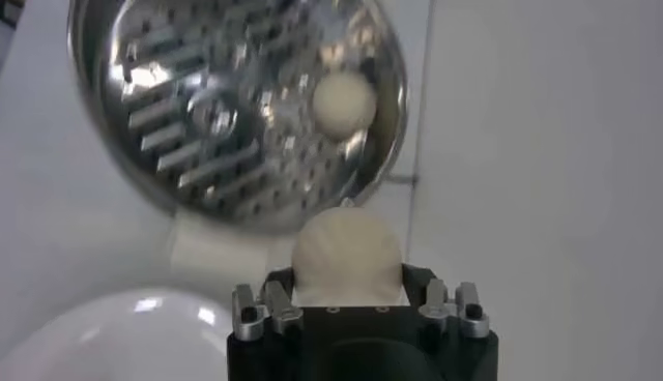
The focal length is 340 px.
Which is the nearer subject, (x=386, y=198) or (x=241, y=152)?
(x=241, y=152)

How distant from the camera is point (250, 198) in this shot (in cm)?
35.4

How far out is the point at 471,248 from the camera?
65.0 cm

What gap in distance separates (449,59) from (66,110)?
2.105 ft

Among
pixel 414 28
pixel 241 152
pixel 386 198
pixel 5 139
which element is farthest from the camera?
pixel 414 28

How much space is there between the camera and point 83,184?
41.4cm

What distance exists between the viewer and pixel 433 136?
2.102 ft

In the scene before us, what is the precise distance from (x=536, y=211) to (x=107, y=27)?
793mm

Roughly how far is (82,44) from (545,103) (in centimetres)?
86.7

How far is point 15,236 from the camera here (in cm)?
38.1

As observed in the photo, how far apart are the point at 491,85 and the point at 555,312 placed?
19.68 inches

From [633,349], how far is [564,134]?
20.58 inches

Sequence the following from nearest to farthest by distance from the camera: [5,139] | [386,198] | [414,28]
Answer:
[5,139], [386,198], [414,28]

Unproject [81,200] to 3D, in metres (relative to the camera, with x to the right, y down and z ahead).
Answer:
(-0.307, 0.004, 0.411)

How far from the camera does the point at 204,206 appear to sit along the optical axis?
33.1 centimetres

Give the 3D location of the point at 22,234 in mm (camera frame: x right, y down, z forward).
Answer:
(-355, 43, 384)

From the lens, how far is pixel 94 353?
1.287 feet

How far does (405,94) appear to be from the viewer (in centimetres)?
36.9

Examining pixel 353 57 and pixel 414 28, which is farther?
pixel 414 28

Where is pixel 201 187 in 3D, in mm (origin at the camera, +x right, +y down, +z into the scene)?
(-129, -9, 332)

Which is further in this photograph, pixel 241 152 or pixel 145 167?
pixel 241 152

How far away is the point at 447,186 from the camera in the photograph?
644 millimetres

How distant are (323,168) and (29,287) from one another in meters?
0.358
